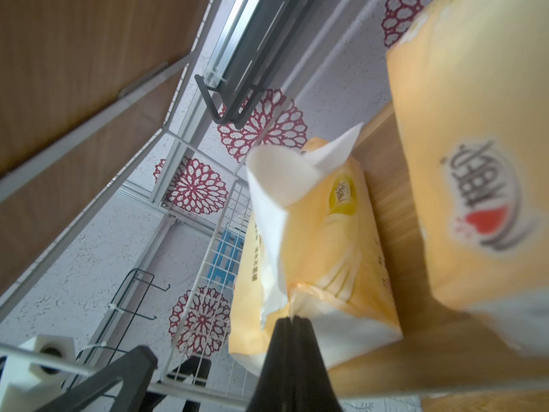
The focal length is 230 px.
**Estimate the distance between the camera and the spot at pixel (421, 61). A rough figure will do. Don't use digits.**
eighty-seven millimetres

**Estimate the distance between the camera and the spot at pixel (107, 233). A rough figure will do. Don't use digits.**
six hundred thirty-three millimetres

**Estimate the distance between the camera and the spot at pixel (363, 213). A rough figure will do. Don't use digits.**
one hundred thirty-three millimetres

**Estimate the distance between the camera and the spot at pixel (421, 335). A rough figure will do. Don't use digits.**
one hundred millimetres

**Estimate the distance between the camera and the spot at pixel (126, 113). A rough figure will do. Don't use digits.**
one hundred forty-eight millimetres

**Estimate the distance between the camera and the spot at pixel (400, 270). A rough figure will do. Don't use digits.**
one hundred twenty-three millimetres

**Say the depth of the spot at pixel (374, 206). A rough figure will do. Don't use digits.**
one hundred sixty-four millimetres

